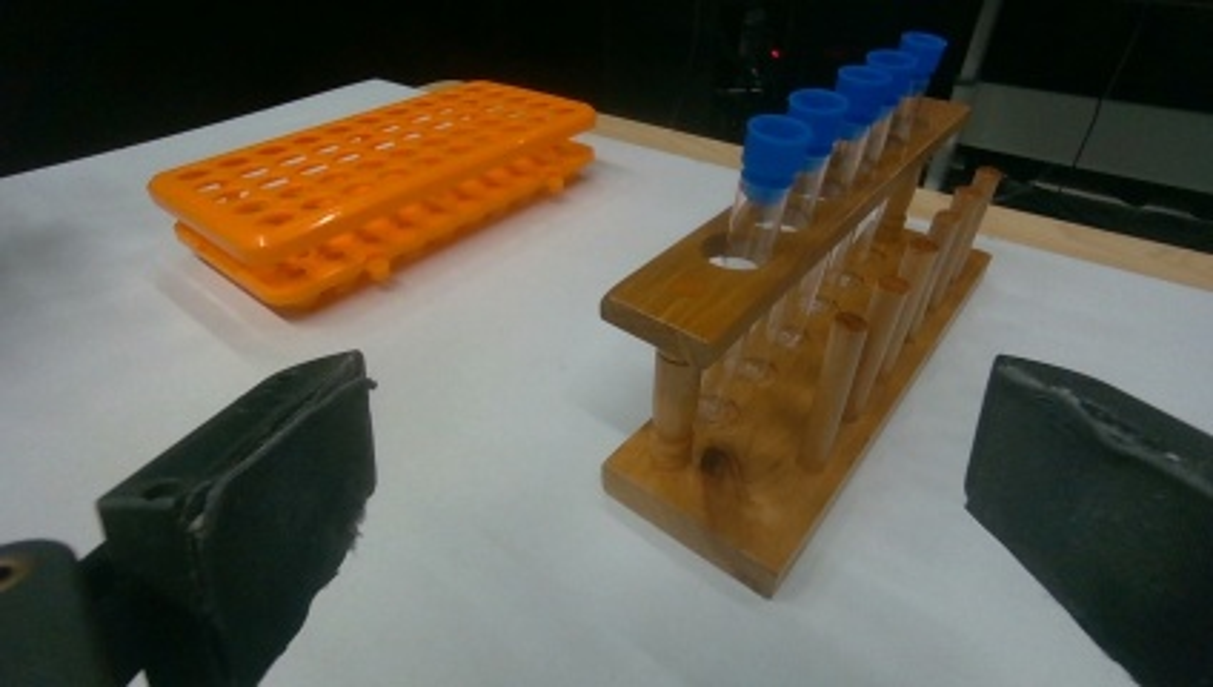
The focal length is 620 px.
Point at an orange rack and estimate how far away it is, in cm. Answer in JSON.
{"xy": [330, 204], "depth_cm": 30.3}
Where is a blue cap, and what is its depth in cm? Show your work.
Pixel: (776, 135)
Edge pixels: (744, 140), (802, 162)
Span in the image = √((802 - 744)² + (162 - 140)²) = 62 px
Actual span ≈ 1.6 cm
Distance = focal length × actual span / span in the image = 620 × 1.6 / 62 = 16.0 cm
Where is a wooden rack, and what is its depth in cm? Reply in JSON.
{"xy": [733, 482], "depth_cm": 20.6}
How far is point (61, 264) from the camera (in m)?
0.359
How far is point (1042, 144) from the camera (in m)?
1.443
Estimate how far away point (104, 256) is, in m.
0.367
